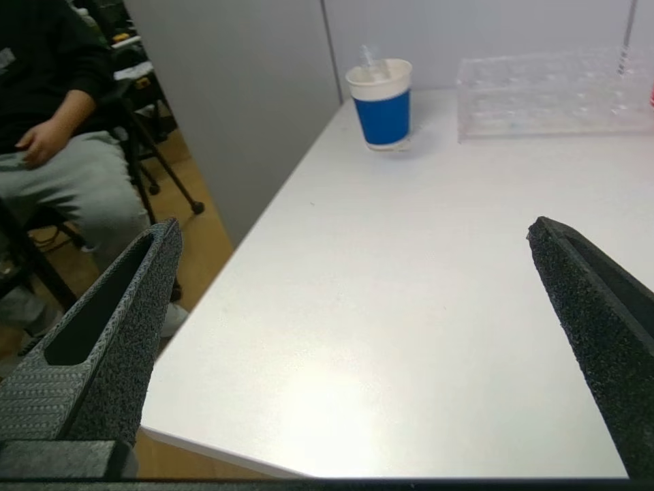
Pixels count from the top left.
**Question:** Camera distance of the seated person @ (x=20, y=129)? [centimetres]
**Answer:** 122.9 cm

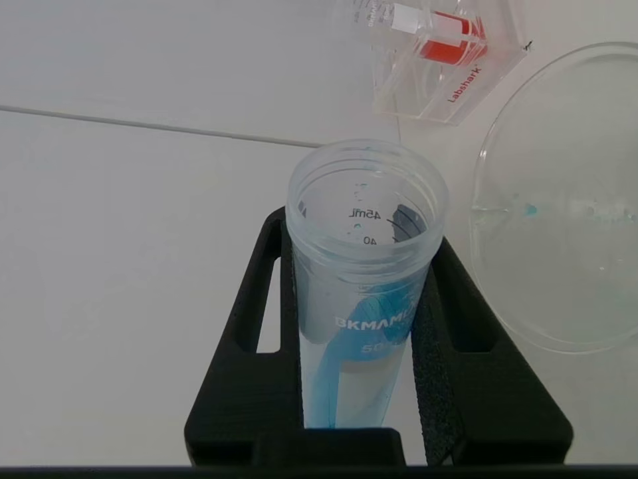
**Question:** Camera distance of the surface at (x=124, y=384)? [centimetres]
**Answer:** 31.5 cm

